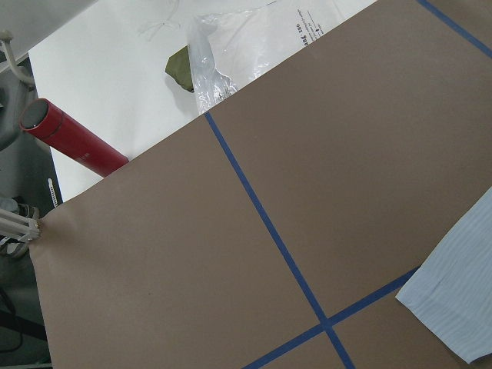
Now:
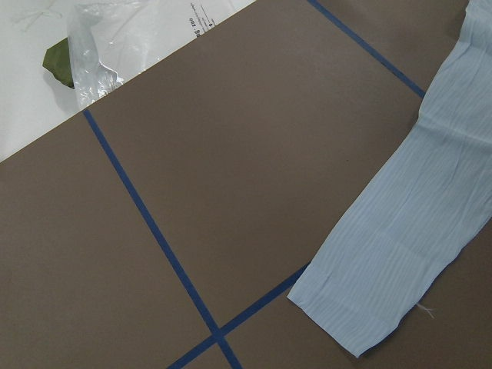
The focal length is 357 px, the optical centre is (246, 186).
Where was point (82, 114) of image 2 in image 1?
[204, 116]
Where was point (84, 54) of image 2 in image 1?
[202, 61]
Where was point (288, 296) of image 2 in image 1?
[397, 296]
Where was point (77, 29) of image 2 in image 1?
[195, 38]
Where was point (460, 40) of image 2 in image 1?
out of view
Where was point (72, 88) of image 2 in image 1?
[191, 92]
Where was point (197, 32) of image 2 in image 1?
[304, 38]
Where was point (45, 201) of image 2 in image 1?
[173, 192]
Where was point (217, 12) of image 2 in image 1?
[324, 18]
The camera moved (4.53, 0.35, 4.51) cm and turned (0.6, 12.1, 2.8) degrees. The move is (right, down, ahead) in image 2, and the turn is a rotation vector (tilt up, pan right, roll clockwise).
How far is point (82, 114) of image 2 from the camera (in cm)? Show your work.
Same point in image 1: (204, 116)
Lens distortion: small
Corrected for the turn = (204, 116) rotated by (-0.6, -12.1, -2.8) degrees = (121, 121)
Disparity in x = 121 − 82 = 39 px
Pixels from centre = 121 − 246 = -125 px
Depth = (focal length × move right − pixels from centre × move ahead) / disparity = (357 × 4.53 − (-125) × 4.51) / 39 = (1617.21 − (-563.75)) / 39 = 2180.96 / 39 = 55.9 cm
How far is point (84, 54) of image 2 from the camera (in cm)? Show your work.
Same point in image 1: (202, 61)
Lens distortion: small
Corrected for the turn = (202, 61) rotated by (-0.6, -12.1, -2.8) degrees = (116, 63)
Disparity in x = 116 − 84 = 32 px
Pixels from centre = 116 − 246 = -130 px
Depth = (focal length × move right − pixels from centre × move ahead) / disparity = (357 × 4.53 − (-130) × 4.51) / 32 = (1617.21 − (-586.3)) / 32 = 2203.51 / 32 = 68.9 cm
